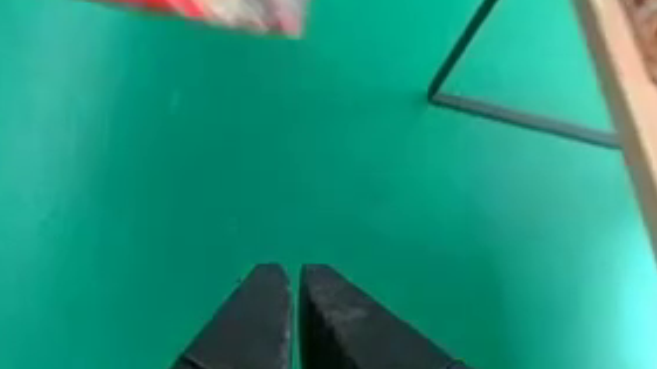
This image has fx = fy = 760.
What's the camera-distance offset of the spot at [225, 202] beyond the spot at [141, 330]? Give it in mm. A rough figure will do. With the spot at [141, 330] set to zero depth, the spot at [225, 202] sits at 61mm.
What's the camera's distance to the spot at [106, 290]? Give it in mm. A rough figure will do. The depth of the spot at [106, 290] is 338mm.
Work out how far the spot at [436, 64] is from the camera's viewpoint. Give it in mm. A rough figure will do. In this image, the depth of the spot at [436, 64] is roughly 527mm.
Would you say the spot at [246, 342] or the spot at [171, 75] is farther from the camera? Comparing the spot at [171, 75] and the spot at [246, 342], the more distant object is the spot at [171, 75].
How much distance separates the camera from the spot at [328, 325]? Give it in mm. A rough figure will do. The camera is separated from the spot at [328, 325] by 86mm.
